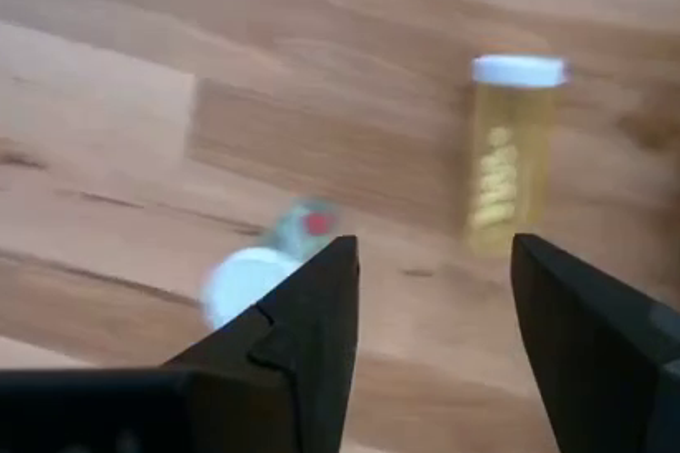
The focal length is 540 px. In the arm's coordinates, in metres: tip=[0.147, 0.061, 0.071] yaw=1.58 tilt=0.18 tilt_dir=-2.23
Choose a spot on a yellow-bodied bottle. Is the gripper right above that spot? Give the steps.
Yellow-bodied bottle: pixel (508, 156)
Where the gripper would land: (456, 154)
Offset right in the image: about 0.018 m
Offset up in the image: about 0.000 m
Image right, in the arm's axes = (cos(yaw), sin(yaw)) = (cos(1.58), sin(1.58)) = (-0.009, 1.000)
Image up, in the arm's axes = (-sin(yaw), cos(yaw)) = (-1.000, -0.009)
Move = offset right * image right + offset up * image up = 0.018 * (-0.009, 1.000) + 0.000 * (-1.000, -0.009) = (0.000, 0.018) m
New position = tip + move = (0.147, 0.061) + (0.000, 0.018) = (0.147, 0.079) m
Distance to move = sqrt(0.000^2 + 0.018^2) = 0.018 m
Lined up (within 0.02 m)? 0.018 < 0.02, so yes
